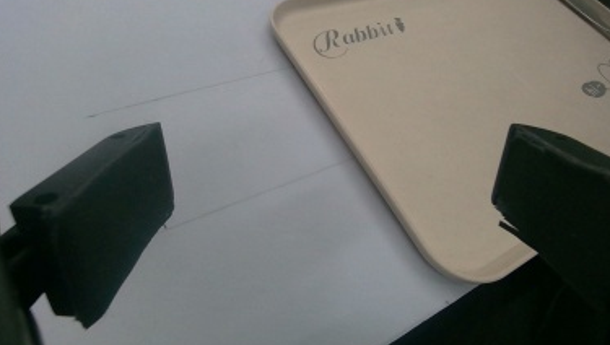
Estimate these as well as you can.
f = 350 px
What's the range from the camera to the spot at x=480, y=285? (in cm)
20.3 cm.
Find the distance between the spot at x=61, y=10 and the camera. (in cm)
25.4 cm.
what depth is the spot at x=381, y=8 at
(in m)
0.319 m.
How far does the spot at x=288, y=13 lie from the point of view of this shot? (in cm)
29.2 cm.
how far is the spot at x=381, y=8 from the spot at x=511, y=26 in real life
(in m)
0.134 m.
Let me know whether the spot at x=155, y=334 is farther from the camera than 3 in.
Yes.
